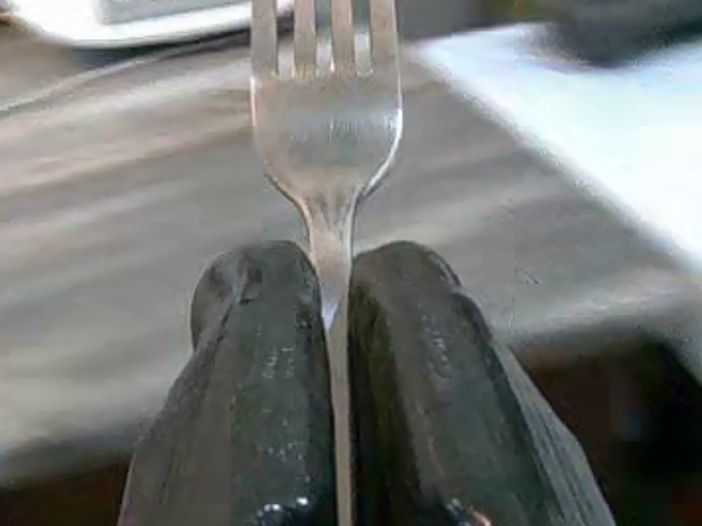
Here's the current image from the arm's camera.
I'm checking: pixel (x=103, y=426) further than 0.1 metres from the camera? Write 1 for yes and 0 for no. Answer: 1
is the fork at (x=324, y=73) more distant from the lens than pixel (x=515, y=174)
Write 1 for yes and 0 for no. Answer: 0
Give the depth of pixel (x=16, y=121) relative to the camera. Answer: 51.0 centimetres.
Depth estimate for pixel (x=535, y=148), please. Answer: 41.5 centimetres.
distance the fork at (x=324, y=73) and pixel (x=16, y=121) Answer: 44.5 centimetres.
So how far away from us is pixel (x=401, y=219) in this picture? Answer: 35.7 centimetres.
